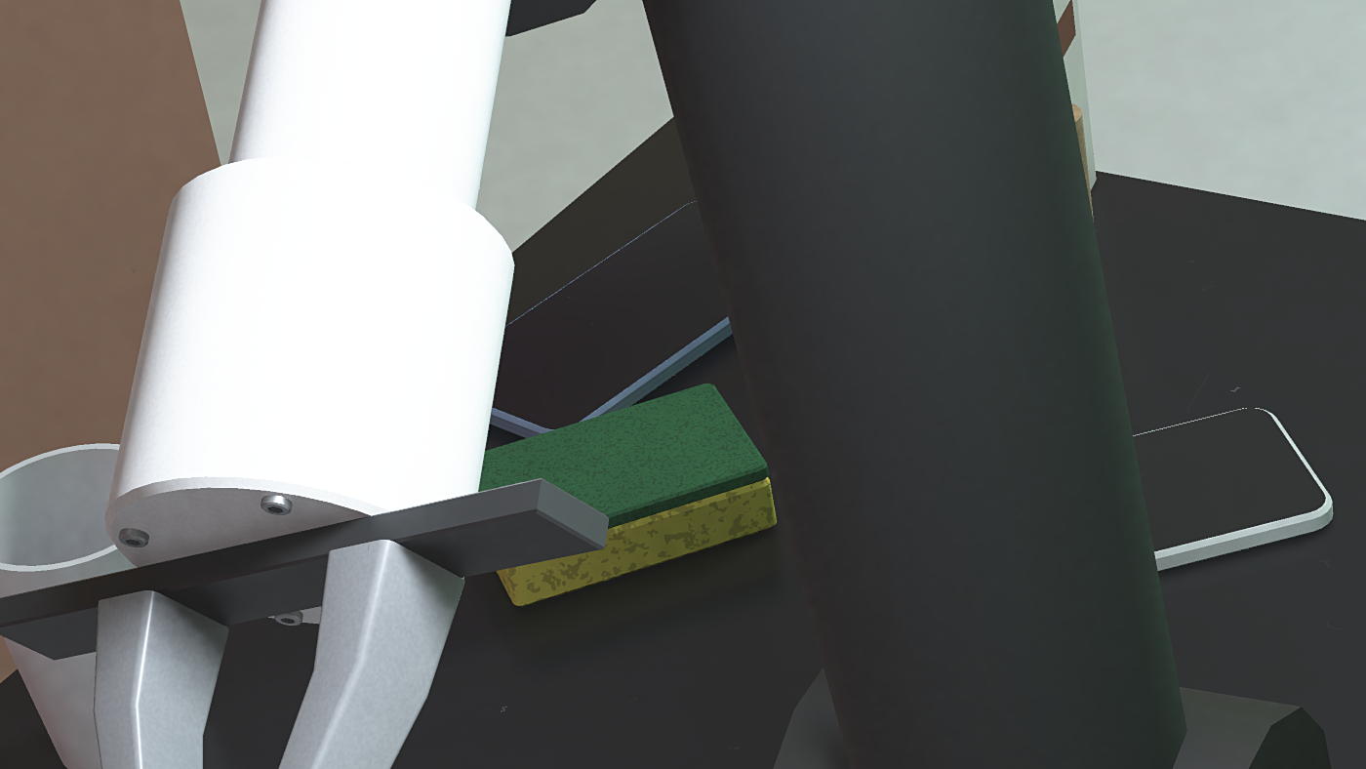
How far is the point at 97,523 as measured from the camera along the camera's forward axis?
123.3cm

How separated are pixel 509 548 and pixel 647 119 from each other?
2.39 meters

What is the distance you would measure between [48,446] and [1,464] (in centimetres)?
3.1

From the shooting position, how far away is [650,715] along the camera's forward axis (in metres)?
1.21

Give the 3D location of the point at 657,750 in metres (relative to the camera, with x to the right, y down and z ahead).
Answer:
(-0.008, 0.119, 1.191)

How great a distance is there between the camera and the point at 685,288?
142.1 centimetres

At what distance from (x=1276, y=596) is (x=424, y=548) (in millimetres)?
673

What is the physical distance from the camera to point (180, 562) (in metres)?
0.61

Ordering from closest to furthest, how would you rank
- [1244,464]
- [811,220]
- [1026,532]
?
[811,220], [1026,532], [1244,464]

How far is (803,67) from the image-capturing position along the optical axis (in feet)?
2.35

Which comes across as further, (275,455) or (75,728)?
(75,728)

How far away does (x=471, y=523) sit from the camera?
571mm

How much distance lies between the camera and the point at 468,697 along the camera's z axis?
1232mm

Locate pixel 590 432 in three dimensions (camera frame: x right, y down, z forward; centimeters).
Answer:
(-3.3, 1.7, 130.8)

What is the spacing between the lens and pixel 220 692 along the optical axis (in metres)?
1.26

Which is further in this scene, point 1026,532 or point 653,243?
point 653,243

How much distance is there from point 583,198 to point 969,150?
0.78 meters
